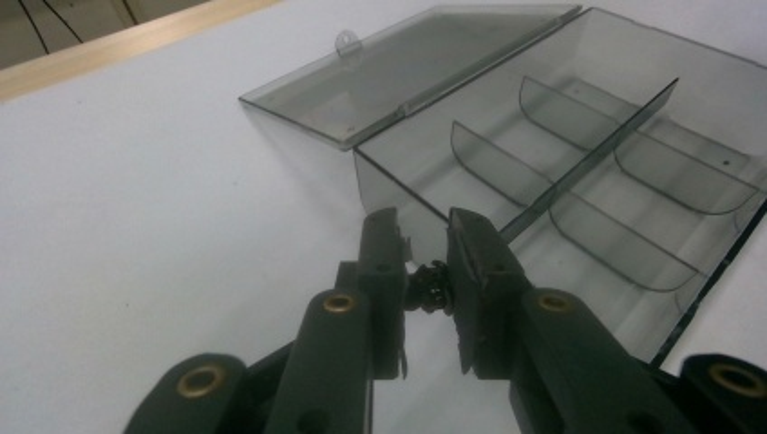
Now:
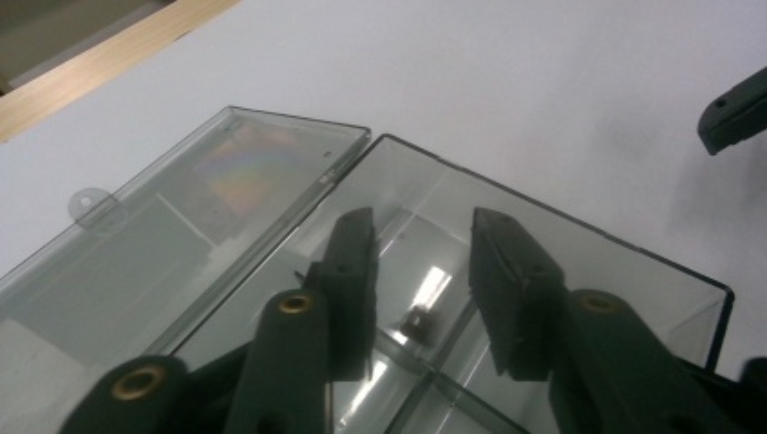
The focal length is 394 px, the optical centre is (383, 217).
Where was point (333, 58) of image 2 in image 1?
out of view
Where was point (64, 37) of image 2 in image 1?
out of view
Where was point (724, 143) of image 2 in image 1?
moved
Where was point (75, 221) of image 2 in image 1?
[336, 50]
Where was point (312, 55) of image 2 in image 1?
out of view
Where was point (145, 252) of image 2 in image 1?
[387, 74]
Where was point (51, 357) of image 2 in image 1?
[333, 114]
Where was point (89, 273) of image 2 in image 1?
[349, 79]
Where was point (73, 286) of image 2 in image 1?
[339, 84]
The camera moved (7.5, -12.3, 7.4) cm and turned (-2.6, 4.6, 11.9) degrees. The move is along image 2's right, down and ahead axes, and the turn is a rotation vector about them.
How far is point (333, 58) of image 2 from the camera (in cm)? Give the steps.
In image 1: out of view, so can't triangulate
Depth ~ 26.5 cm
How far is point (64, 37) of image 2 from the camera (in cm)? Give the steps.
In image 1: out of view, so can't triangulate
Depth ~ 113.6 cm
